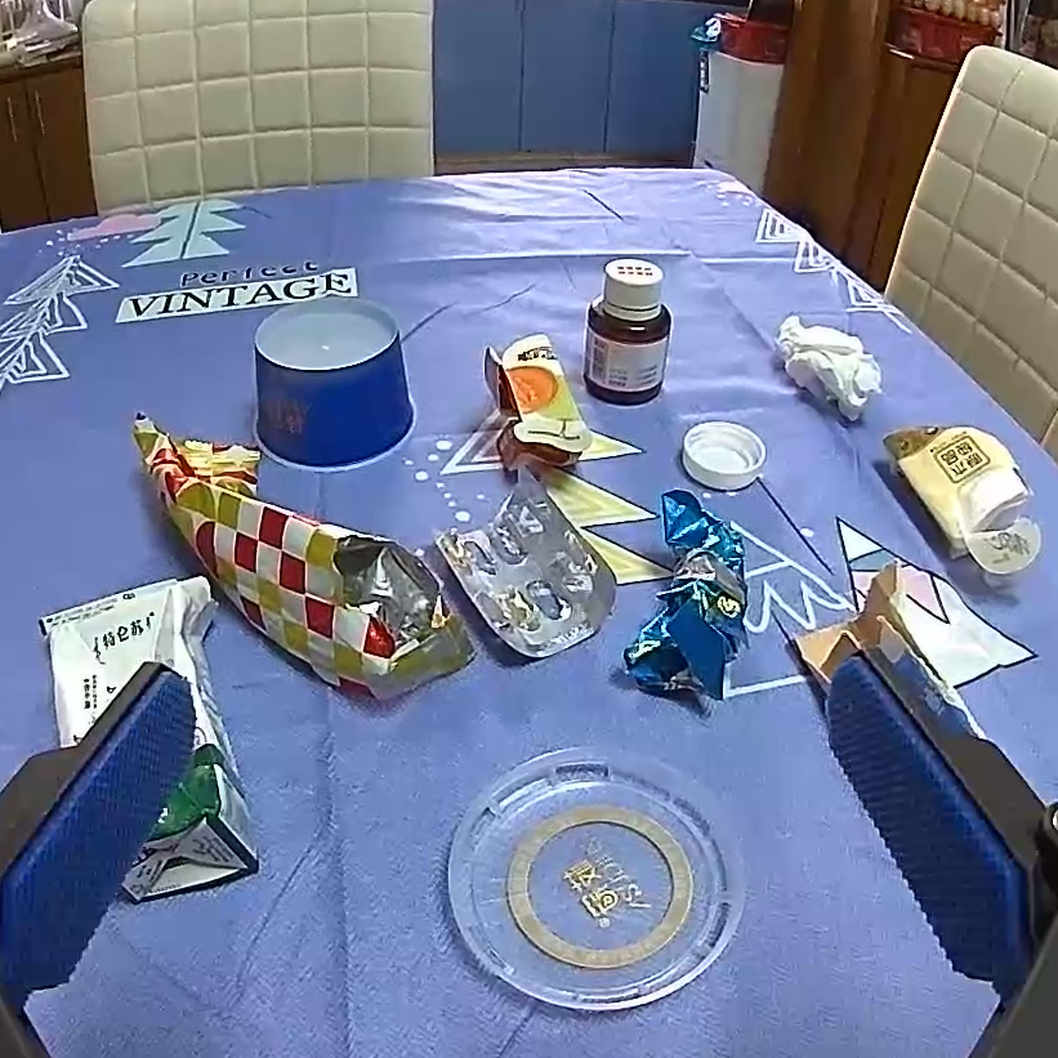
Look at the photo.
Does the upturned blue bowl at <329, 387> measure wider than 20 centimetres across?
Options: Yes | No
No
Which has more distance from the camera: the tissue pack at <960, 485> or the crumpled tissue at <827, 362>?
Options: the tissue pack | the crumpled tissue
the crumpled tissue
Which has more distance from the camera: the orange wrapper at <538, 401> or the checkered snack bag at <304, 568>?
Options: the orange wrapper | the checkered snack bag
the orange wrapper
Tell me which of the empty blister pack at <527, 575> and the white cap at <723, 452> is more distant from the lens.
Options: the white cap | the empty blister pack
the white cap
